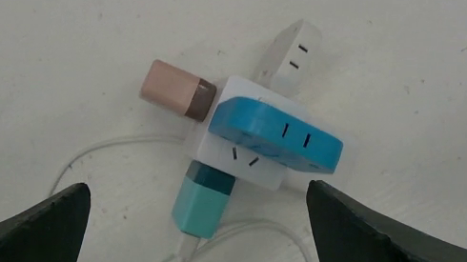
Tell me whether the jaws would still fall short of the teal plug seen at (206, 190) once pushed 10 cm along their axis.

no

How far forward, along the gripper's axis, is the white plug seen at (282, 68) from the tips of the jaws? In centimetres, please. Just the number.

10.7

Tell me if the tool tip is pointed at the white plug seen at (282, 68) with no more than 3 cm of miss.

no

